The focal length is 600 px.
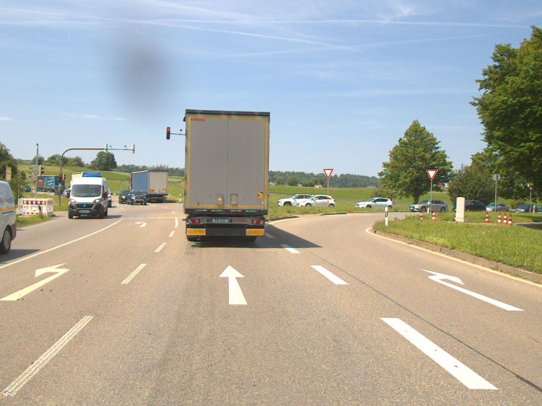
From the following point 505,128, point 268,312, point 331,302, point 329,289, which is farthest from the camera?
point 505,128

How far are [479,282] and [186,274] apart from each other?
18.5ft

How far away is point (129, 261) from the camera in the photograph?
13882 millimetres

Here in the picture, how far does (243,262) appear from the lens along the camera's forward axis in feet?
46.2

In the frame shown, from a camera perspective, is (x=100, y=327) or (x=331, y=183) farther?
(x=331, y=183)

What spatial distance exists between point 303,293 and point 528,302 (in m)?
3.50

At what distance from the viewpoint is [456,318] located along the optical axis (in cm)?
803

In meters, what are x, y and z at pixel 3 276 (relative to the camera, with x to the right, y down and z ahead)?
(-4.95, 1.30, 10.92)

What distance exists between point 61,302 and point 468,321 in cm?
556

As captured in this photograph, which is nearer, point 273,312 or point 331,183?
point 273,312

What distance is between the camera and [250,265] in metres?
13.4

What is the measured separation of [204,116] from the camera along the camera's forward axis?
57.3ft

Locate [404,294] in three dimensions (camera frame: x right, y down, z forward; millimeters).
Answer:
(2211, 1448, 10034)

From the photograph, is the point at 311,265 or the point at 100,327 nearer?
the point at 100,327

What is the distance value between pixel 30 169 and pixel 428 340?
36264mm

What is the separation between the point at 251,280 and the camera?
11.1 m

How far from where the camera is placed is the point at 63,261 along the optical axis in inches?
538

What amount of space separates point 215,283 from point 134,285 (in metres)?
1.42

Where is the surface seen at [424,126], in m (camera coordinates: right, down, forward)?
(19.49, -9.35, 76.75)

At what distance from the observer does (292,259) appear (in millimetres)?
15044

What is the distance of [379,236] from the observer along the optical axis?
998 inches

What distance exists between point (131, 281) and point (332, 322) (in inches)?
175

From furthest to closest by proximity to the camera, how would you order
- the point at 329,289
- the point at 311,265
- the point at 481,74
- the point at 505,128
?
the point at 505,128
the point at 481,74
the point at 311,265
the point at 329,289
